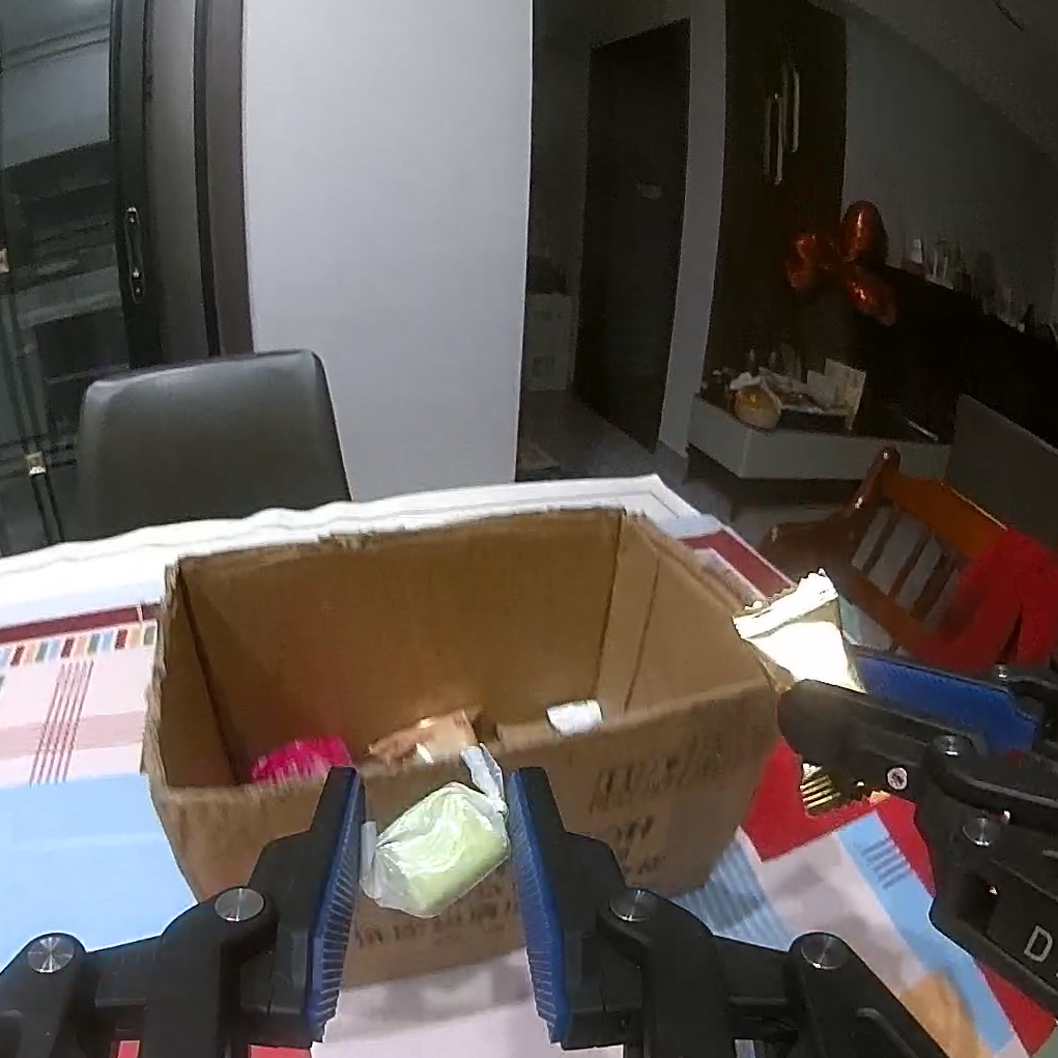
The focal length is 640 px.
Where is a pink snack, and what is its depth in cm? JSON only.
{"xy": [298, 758], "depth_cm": 31.4}
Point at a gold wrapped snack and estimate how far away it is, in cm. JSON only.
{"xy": [791, 626], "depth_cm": 14.1}
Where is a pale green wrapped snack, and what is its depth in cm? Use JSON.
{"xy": [444, 849], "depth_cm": 11.3}
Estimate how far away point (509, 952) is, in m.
0.269
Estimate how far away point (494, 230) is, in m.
1.159
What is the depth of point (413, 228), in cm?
112.1
